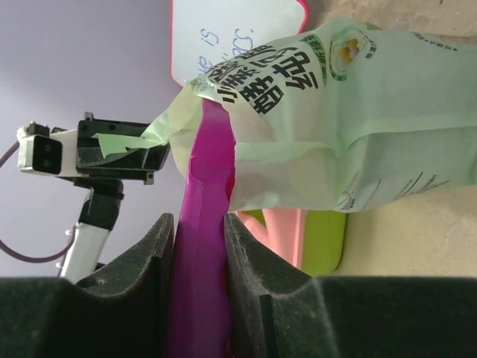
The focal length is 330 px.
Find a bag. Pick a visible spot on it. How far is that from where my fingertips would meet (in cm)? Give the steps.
Where the fingertips would meet: pixel (199, 217), depth ≈ 15.0 cm
Bag: pixel (369, 108), depth ≈ 19.3 cm
Ahead = object depth - fingertip depth = 19.3 - 15.0 = 4.3 cm
Right of the fingertips ≈ 10.1 cm
Down from the fingertips ≈ -6.1 cm
Total distance = √(ahead² + right² + down²) = √(4.3² + 10.1² + (-6.1)²) = 12.6 cm
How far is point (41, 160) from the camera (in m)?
0.362
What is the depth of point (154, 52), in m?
0.937
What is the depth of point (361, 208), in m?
0.241
